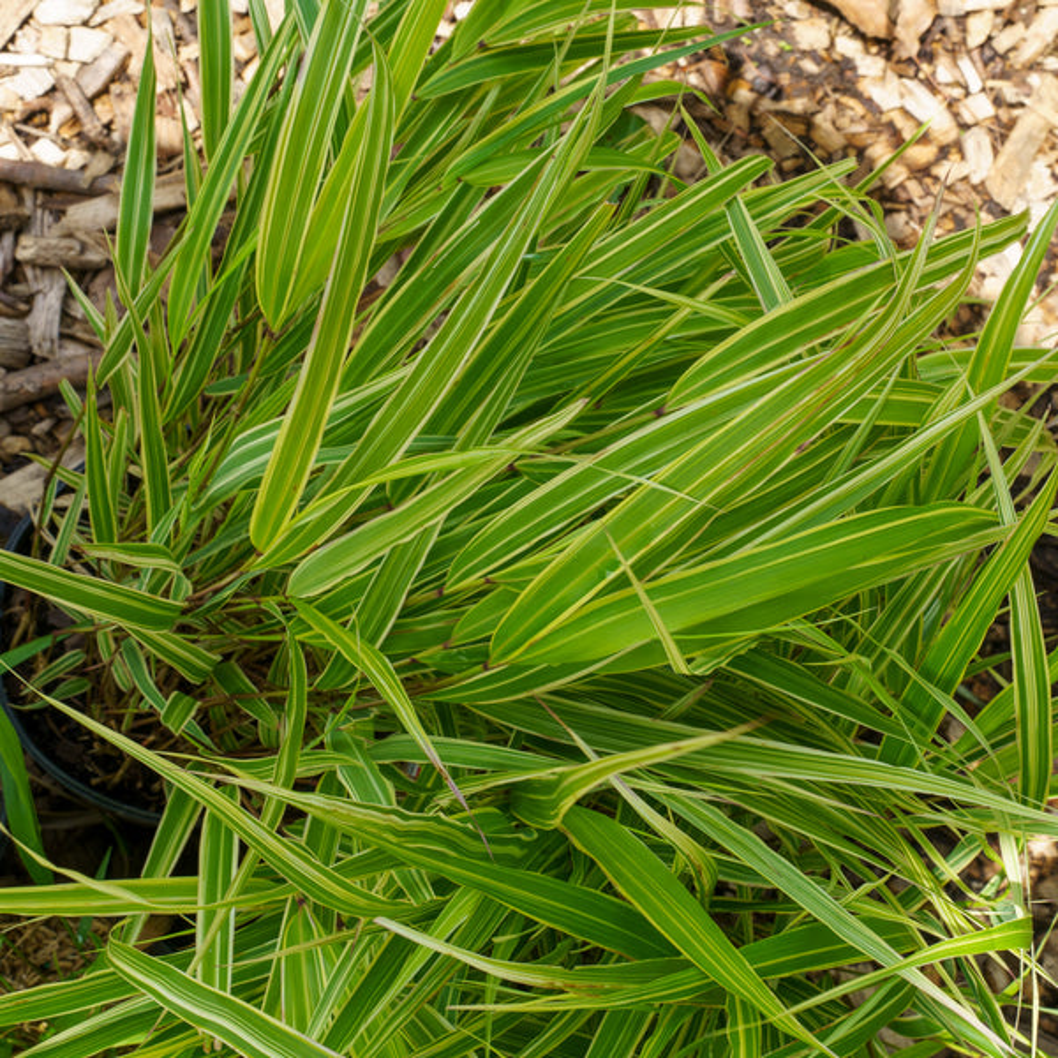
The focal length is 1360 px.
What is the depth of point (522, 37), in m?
0.398
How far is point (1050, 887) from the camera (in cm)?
51.5
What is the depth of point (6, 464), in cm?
49.4
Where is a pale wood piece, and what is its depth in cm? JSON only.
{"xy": [110, 207], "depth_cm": 51.5}
